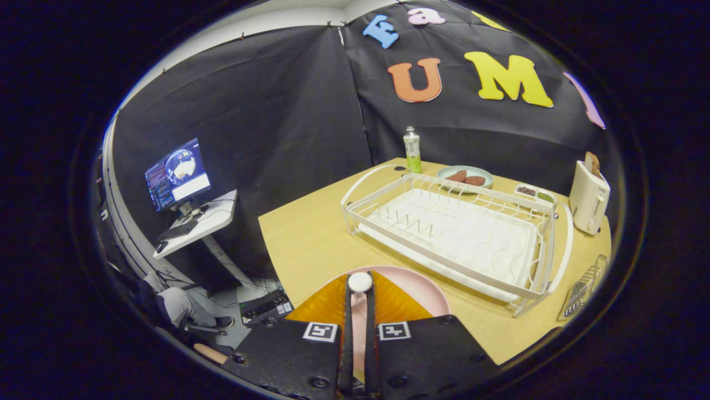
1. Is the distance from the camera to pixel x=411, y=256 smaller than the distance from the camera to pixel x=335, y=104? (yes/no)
yes
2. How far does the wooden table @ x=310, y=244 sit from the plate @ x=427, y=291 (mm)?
About 260 mm.
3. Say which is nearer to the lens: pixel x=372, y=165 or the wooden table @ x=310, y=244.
The wooden table @ x=310, y=244, by the look of it.
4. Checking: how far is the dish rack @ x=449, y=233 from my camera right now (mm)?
325 mm or so.
